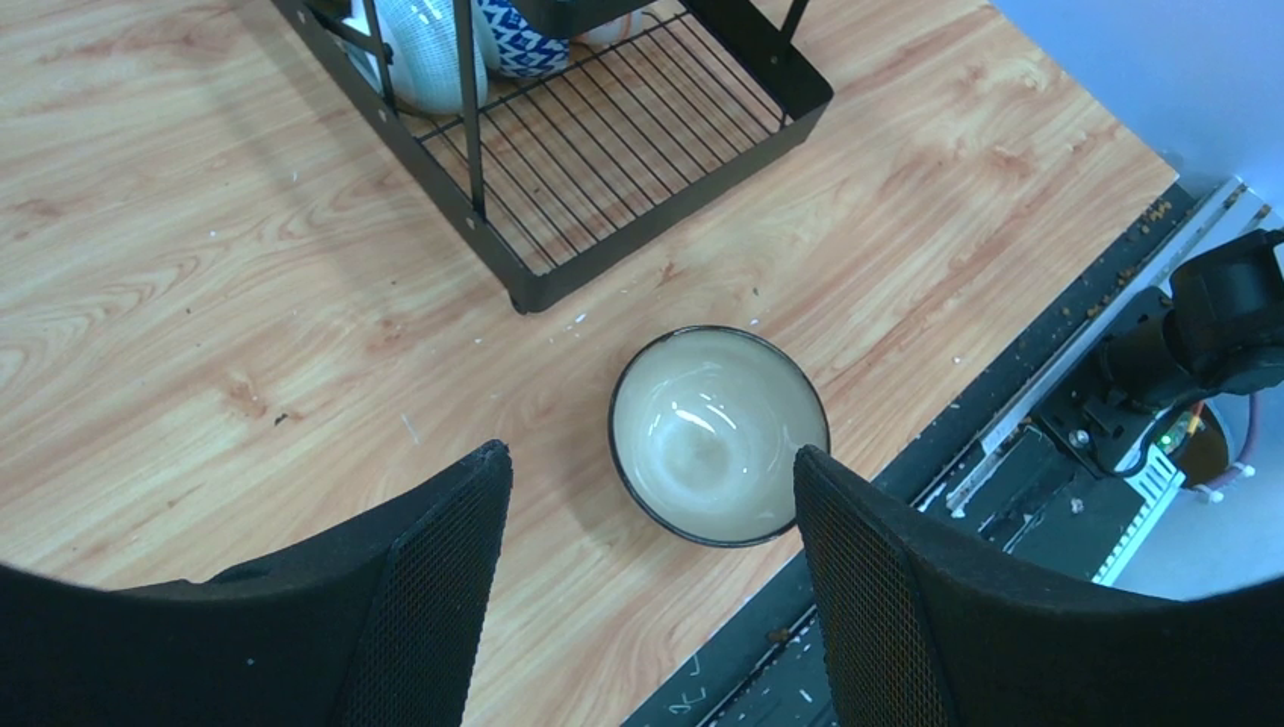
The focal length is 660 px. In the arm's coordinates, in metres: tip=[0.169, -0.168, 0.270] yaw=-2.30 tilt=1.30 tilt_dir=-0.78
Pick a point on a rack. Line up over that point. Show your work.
Rack: pixel (573, 165)
Where the gripper would land: (569, 580)
Error right in the picture ≈ -0.021 m
Error up in the picture ≈ 0.299 m
Picture right, in the arm's axes = (cos(yaw), sin(yaw)) = (cos(-2.30), sin(-2.30)) = (-0.666, -0.746)
Picture up, in the arm's axes = (-sin(yaw), cos(yaw)) = (0.746, -0.666)
Move = error right × picture right + error up × picture up = -0.021 × (-0.666, -0.746) + 0.299 × (0.746, -0.666) = (0.237, -0.183) m
New position = tip + move = (0.169, -0.168) + (0.237, -0.183) = (0.406, -0.351) m
Distance to move = √(0.237² + (-0.183)²) = 0.299 m
Lined up to begin with (within 0.02 m)? 0.299 ≥ 0.02, so no
